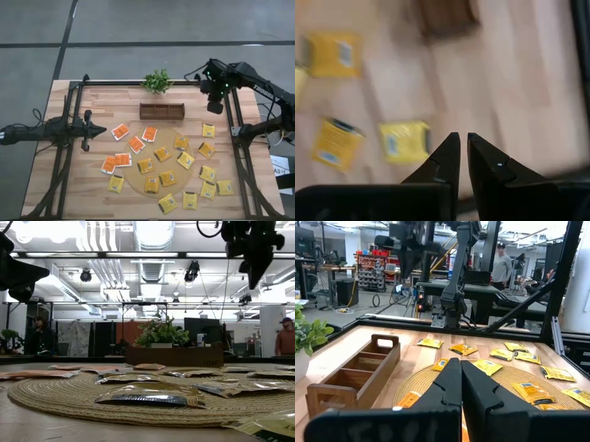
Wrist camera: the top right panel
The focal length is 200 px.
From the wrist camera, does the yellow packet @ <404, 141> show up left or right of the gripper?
left

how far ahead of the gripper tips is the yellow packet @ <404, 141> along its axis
about 18.2 centimetres

